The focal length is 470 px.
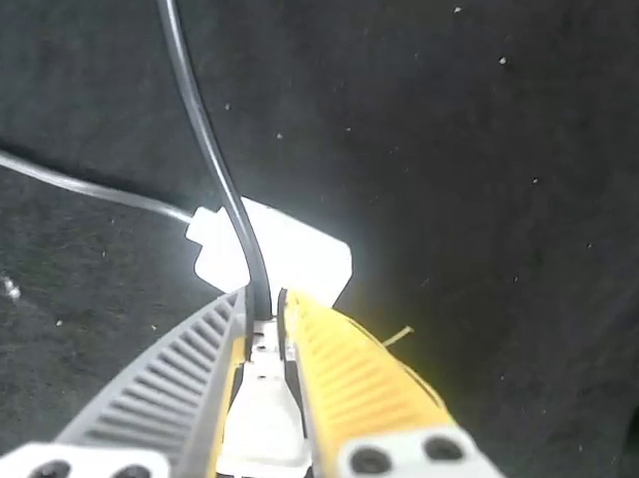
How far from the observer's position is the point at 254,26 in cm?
14.5

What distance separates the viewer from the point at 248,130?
159mm

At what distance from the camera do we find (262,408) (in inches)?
5.11

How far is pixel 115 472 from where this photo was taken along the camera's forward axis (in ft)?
0.22

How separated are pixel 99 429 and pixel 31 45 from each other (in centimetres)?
12.2

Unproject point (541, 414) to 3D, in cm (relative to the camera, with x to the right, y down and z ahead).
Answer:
(10.6, 8.4, 22.8)

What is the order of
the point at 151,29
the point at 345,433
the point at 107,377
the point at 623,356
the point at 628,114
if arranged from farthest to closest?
the point at 623,356, the point at 107,377, the point at 628,114, the point at 151,29, the point at 345,433

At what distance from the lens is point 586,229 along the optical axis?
0.617 ft

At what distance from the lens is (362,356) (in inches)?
4.02

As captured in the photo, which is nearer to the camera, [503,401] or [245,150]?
[245,150]

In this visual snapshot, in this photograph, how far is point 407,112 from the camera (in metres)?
0.16

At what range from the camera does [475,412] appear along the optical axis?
225mm

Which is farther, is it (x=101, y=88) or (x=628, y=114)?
(x=628, y=114)

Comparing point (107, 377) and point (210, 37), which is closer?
point (210, 37)

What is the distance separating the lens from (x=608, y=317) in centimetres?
20.7

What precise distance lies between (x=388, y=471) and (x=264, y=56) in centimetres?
12.5

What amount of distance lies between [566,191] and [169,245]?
15.1 cm

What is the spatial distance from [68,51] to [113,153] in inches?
1.31

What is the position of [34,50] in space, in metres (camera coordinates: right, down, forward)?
(-0.088, -0.058, 0.141)

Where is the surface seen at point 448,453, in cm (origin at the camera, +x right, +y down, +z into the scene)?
(2.1, 3.5, 7.7)

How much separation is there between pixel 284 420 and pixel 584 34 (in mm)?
155

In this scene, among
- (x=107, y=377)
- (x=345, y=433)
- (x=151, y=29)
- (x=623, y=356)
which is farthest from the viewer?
(x=623, y=356)

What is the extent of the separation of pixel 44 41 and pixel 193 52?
45mm
